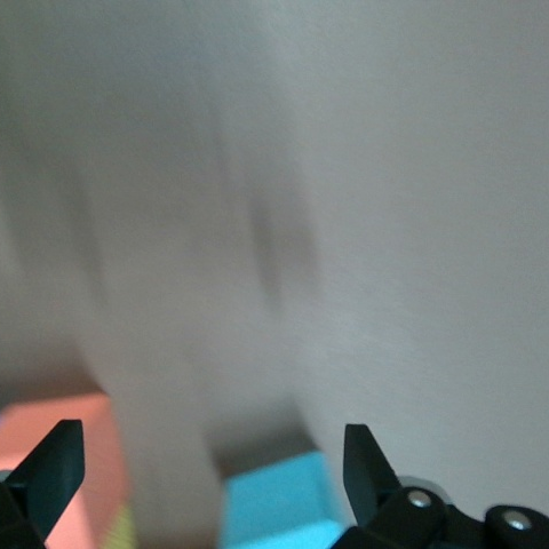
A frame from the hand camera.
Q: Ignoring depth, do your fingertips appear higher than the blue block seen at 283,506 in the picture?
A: Yes.
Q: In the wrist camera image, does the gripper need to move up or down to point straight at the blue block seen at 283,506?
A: Down.
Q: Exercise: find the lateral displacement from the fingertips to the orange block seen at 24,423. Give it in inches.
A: Left 4.3 in.
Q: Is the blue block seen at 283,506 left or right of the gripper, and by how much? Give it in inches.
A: Right 1.2 in.
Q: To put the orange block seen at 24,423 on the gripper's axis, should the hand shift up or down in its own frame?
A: Down.
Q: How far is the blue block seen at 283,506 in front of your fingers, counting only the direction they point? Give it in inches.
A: 2.0 in.
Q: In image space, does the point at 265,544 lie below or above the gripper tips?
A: Below.
